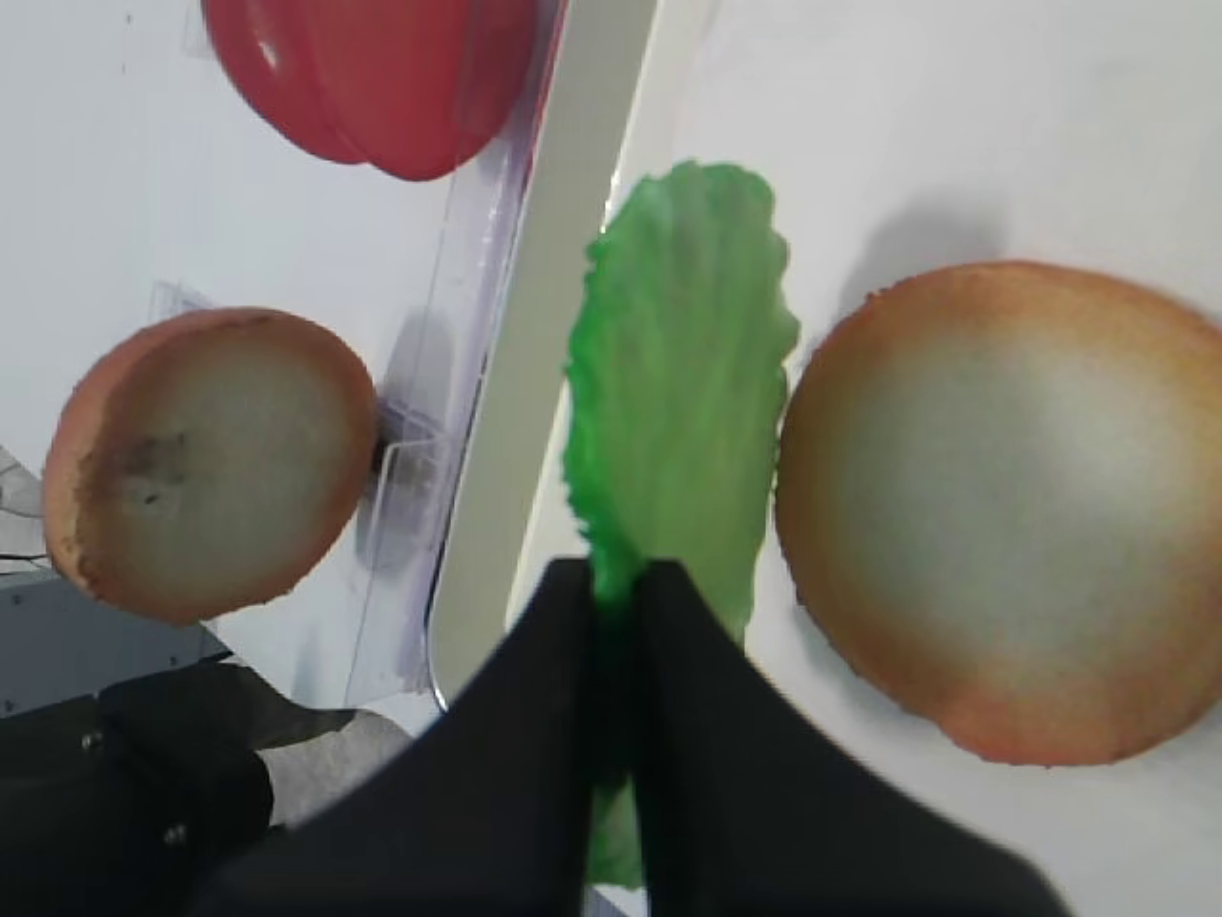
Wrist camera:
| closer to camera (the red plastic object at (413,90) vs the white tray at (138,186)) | The red plastic object. |
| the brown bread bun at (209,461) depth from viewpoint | 25.2 centimeters. |
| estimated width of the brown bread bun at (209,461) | 8.6 centimeters. |
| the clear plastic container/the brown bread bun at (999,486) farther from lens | The clear plastic container. |
